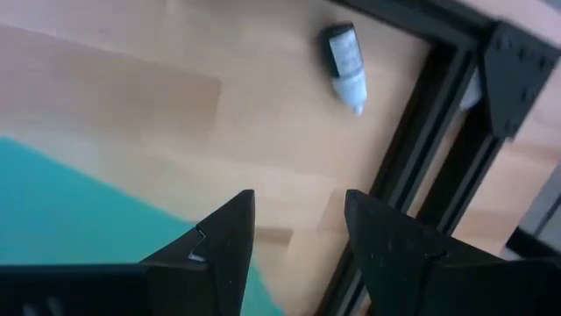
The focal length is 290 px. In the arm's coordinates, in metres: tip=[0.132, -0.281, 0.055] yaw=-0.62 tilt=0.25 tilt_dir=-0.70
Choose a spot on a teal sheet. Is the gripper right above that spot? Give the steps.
Teal sheet: pixel (73, 222)
Spot straight below the gripper: (268, 148)
Error right in the image ≈ -0.110 m
Error up in the image ≈ -0.033 m
Image right, in the arm's axes = (cos(yaw), sin(yaw)) = (cos(-0.62), sin(-0.62)) = (0.814, -0.581)
Image up, in the arm's axes = (-sin(yaw), cos(yaw)) = (0.581, 0.814)
Move = error right × image right + error up × image up = -0.110 × (0.814, -0.581) + (-0.033) × (0.581, 0.814) = (-0.109, 0.037) m
Goal = tip + move = (0.132, -0.281) + (-0.109, 0.037) = (0.023, -0.244) m
Distance to move = √((-0.109)² + 0.037²) = 0.115 m
Lined up (within 0.02 m)? 0.115 ≥ 0.02, so no
